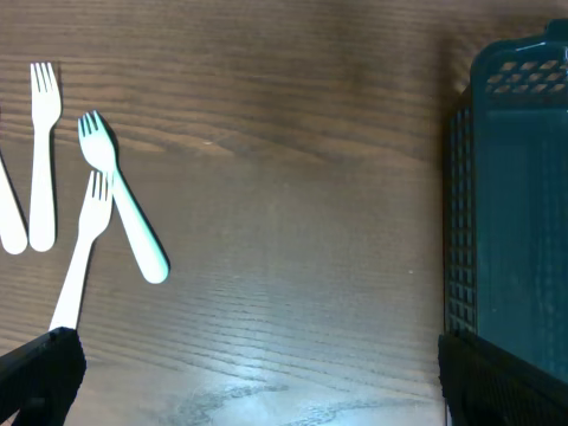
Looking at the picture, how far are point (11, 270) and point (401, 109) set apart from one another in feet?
1.183

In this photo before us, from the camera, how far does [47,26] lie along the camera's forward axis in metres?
0.332

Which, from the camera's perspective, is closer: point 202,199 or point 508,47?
point 508,47

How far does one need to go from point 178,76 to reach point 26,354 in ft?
0.966

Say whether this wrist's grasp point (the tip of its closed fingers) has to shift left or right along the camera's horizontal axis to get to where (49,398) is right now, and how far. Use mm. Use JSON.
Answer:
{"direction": "left", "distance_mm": 44}

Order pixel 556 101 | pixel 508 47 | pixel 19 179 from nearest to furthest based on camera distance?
pixel 508 47 → pixel 556 101 → pixel 19 179

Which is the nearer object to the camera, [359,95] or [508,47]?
[508,47]

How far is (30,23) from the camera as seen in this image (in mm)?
333

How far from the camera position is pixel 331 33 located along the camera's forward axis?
1.063ft

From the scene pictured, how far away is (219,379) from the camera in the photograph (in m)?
0.309

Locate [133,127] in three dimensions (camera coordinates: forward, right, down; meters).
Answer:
(0.324, -0.131, -0.074)

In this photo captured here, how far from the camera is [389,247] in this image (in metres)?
0.312

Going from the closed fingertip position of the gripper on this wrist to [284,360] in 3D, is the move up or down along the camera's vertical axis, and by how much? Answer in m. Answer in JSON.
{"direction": "down", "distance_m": 0.084}

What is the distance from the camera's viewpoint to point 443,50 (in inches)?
12.62

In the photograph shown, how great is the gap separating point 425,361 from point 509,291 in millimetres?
83

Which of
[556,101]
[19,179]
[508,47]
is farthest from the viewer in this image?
[19,179]

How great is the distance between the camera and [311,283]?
31.2 cm

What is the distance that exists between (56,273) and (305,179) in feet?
0.752

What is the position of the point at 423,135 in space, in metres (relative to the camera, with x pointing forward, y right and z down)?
(0.317, 0.111, -0.062)

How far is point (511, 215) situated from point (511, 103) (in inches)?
3.36

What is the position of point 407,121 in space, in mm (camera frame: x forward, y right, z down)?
(318, 99, -74)

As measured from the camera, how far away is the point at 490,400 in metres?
0.077

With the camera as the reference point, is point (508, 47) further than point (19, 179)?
No

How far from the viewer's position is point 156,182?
0.320m

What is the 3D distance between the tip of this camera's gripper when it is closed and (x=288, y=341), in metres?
0.226

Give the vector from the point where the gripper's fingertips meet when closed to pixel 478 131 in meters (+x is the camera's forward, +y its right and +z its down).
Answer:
(0.137, 0.121, -0.081)

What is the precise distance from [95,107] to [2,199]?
0.117m
